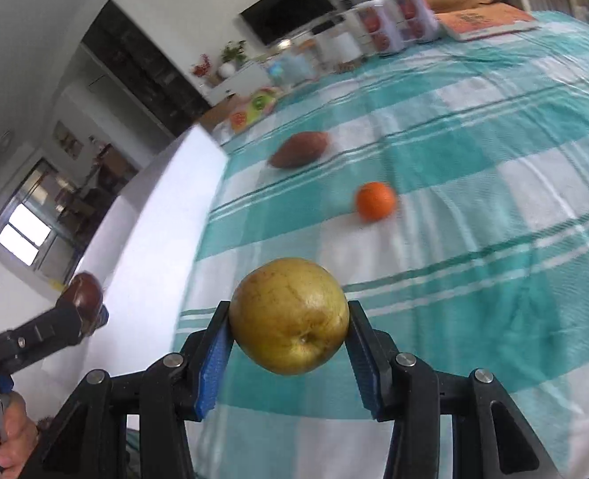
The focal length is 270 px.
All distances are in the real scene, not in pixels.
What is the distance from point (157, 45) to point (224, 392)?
11.230 feet

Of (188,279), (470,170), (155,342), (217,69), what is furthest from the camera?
(217,69)

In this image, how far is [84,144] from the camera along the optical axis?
3.44 meters

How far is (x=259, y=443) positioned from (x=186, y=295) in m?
0.21

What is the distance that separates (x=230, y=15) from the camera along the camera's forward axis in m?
2.11

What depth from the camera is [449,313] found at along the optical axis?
0.483 ft

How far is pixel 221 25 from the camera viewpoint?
2.20m

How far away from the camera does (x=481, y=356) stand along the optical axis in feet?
0.39

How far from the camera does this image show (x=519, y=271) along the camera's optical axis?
0.431 ft

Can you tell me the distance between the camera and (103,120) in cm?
328.7

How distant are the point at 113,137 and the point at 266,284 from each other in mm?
4716

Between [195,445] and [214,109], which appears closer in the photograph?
[195,445]

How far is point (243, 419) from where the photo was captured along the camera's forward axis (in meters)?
0.18

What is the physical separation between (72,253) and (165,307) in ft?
17.76

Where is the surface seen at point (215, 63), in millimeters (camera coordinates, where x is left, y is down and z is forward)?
(893, -2010, 2550)

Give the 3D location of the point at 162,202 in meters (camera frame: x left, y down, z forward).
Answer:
(0.178, -0.050, 0.338)

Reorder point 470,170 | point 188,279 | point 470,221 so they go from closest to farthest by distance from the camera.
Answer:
1. point 470,221
2. point 470,170
3. point 188,279

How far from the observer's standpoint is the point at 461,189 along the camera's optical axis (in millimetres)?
193

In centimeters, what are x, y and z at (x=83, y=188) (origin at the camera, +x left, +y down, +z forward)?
(329.6, -80.2, 329.7)

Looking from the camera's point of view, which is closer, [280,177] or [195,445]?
[195,445]

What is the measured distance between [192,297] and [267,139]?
304 millimetres

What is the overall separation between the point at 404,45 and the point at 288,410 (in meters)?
0.61
